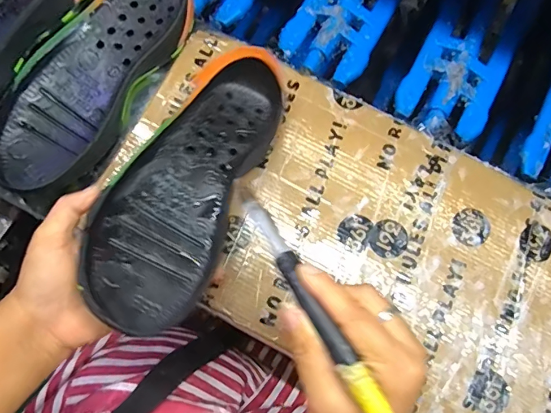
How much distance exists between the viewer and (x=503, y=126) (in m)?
0.67

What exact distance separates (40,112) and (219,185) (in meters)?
0.18

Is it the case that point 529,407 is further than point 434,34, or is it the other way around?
point 434,34

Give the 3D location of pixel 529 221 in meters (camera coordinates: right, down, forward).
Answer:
(0.228, 0.013, 0.388)

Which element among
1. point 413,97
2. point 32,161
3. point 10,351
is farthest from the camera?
point 413,97

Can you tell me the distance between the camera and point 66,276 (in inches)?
11.99

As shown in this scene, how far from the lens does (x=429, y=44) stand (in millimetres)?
490

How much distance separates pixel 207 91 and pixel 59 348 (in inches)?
9.17

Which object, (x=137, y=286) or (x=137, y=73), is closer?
(x=137, y=286)

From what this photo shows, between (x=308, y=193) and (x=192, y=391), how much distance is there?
0.650 ft

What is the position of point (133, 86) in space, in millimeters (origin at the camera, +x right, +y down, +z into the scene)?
(-131, -111, 430)

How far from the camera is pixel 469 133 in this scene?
45.7 cm

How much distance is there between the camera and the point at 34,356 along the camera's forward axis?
11.81 inches

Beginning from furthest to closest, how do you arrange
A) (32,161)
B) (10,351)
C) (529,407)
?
(32,161) > (529,407) > (10,351)

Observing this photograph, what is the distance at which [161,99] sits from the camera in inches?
16.62

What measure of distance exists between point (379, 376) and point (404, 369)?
0.043ft

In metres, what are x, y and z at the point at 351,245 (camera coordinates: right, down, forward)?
(0.067, 0.035, 0.386)

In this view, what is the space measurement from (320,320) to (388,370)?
1.70 inches

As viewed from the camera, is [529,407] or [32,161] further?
[32,161]

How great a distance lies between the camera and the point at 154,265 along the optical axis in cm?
32.5

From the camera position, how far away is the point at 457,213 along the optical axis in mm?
391

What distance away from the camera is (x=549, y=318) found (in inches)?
14.44

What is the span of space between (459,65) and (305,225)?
0.806 feet
